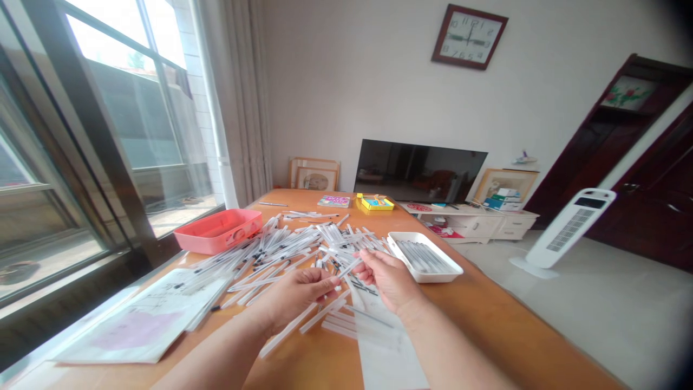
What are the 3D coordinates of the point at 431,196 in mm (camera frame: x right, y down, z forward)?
(2292, -114, 4766)

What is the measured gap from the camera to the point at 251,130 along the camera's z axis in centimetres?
104.0

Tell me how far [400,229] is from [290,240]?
42.1 cm

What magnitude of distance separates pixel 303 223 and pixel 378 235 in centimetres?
30.2

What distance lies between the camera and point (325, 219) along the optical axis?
74.4 centimetres

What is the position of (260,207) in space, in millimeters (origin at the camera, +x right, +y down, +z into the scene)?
(-432, 47, 854)

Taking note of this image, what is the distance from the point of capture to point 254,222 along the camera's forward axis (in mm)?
556

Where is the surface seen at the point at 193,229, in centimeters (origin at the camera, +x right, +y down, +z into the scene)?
(-45.7, 11.6, 51.2)

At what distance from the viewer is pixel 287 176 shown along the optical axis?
182.9 centimetres

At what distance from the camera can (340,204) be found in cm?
93.3

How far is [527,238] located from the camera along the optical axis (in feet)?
7.642

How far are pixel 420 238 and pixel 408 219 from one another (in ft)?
0.917

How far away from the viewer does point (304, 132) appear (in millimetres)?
1662

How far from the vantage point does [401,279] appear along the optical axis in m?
0.261

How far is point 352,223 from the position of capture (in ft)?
2.388

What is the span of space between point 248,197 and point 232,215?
64.7cm

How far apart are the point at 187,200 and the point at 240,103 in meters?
2.830
